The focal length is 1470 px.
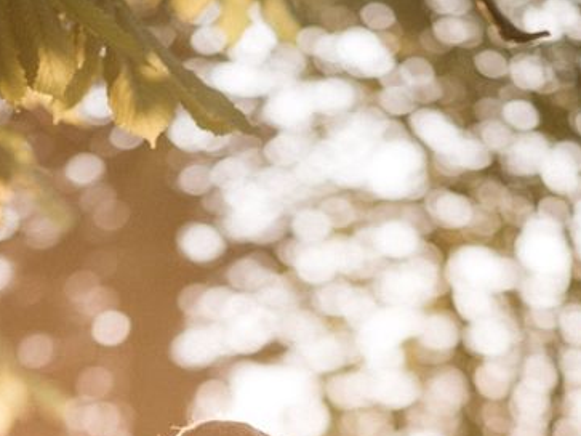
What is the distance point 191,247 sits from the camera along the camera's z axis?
17283 millimetres

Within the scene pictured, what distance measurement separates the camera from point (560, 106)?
15.4 metres

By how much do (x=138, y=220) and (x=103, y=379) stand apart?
96.5 inches

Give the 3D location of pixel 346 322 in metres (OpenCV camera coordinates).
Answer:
(0.64, 1.20, 16.90)

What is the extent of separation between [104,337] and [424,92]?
5.12 meters

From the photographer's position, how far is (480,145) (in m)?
15.7

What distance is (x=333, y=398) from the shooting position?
1687 centimetres

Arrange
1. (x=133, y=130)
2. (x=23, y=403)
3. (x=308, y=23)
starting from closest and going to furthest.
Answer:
(x=133, y=130) → (x=23, y=403) → (x=308, y=23)

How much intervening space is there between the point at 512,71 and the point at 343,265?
9.97 feet

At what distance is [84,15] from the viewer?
11.0 feet

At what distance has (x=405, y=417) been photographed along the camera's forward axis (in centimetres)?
1675

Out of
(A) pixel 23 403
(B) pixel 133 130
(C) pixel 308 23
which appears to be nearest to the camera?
(B) pixel 133 130

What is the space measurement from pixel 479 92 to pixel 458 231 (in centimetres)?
164

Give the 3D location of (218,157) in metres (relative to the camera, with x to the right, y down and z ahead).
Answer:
(-0.84, -0.70, 17.03)

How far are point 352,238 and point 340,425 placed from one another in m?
2.14

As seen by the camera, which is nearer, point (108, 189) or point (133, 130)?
point (133, 130)

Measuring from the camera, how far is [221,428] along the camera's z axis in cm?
359

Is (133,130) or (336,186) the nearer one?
(133,130)

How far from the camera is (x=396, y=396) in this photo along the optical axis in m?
16.9

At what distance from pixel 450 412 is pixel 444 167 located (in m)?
2.90

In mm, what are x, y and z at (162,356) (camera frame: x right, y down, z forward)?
(-1459, 1578, 16703)

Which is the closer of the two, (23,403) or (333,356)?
(23,403)

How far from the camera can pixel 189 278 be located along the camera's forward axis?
17.0m
